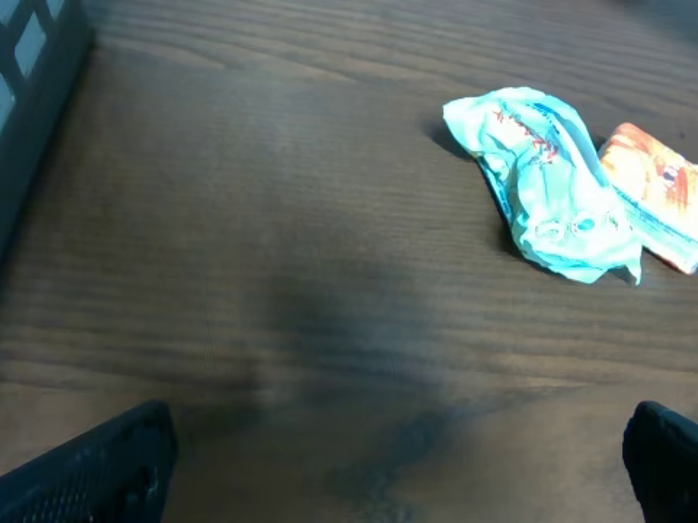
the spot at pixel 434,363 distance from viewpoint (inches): 7.6
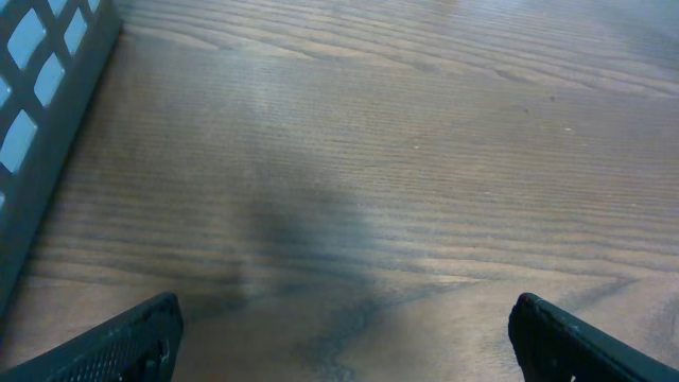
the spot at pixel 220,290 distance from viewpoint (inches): 6.8
